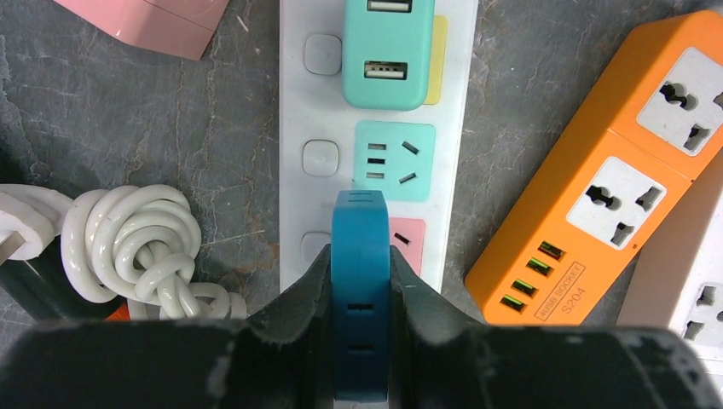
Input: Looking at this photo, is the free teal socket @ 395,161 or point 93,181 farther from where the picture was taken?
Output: That would be point 93,181.
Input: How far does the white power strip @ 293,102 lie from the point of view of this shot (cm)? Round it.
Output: I'd say 15 centimeters.
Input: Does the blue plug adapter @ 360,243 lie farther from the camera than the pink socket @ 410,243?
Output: Nope.
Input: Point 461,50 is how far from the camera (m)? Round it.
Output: That's 0.15 meters.
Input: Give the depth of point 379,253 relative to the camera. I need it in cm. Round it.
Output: 10 centimeters.
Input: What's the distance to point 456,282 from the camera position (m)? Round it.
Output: About 0.21 meters.
